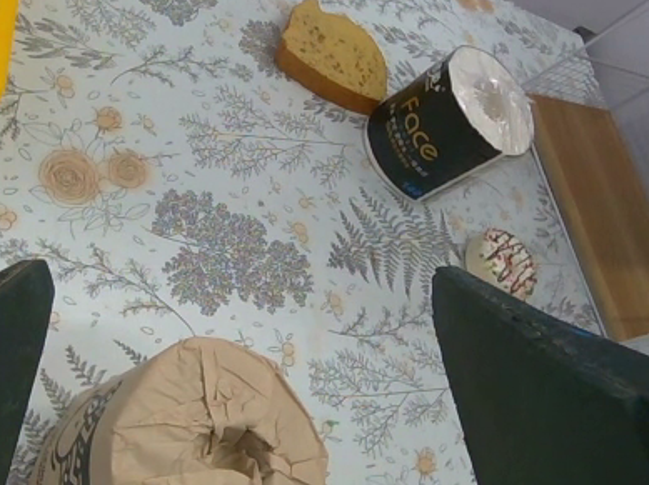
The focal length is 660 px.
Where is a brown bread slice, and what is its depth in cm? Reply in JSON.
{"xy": [327, 52], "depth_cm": 56.8}
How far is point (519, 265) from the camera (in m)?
0.58
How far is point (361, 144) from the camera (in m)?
0.58
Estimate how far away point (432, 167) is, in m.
0.54
